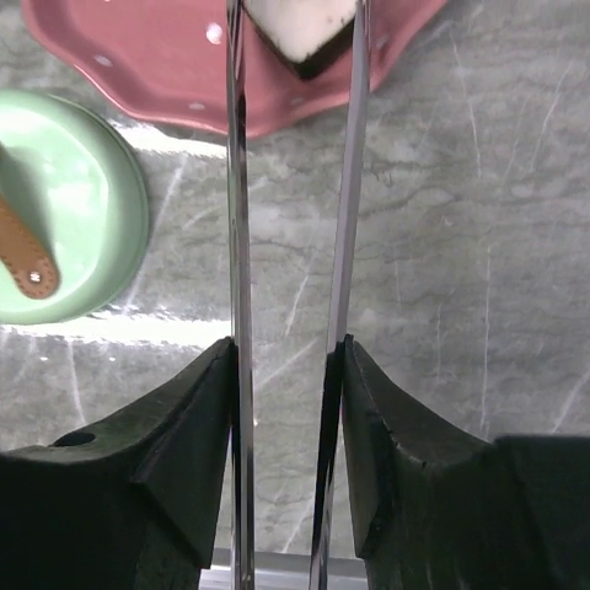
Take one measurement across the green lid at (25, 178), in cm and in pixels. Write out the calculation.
Actual size ≈ 10.3 cm
Edges: (25, 91), (25, 323)
Size in pixels = 323 - 91 = 232 px
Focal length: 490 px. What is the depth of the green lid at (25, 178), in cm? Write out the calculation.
Distance from the camera = focal length * actual size / size in pixels = 490 * 10.3 / 232 = 21.8 cm
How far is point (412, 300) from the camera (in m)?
0.23
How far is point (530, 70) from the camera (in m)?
0.21
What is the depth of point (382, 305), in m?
0.23
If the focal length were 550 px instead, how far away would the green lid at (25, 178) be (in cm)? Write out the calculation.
Distance from the camera = focal length * actual size / size in pixels = 550 * 10.3 / 232 = 24.4 cm
